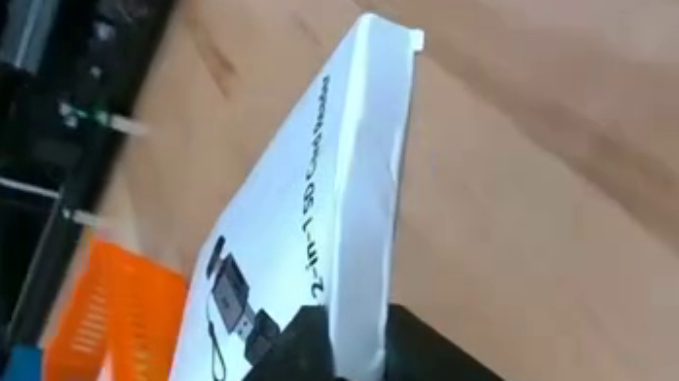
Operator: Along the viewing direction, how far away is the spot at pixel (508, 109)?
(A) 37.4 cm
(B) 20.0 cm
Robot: (B)
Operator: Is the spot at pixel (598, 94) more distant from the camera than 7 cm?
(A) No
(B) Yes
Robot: (B)
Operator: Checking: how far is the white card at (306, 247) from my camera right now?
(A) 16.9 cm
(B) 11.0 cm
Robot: (B)
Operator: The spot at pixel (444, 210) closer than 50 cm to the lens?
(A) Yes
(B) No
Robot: (A)
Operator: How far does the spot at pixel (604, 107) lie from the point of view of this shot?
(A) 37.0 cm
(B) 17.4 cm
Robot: (B)
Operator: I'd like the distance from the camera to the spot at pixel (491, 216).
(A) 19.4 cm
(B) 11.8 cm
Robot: (A)
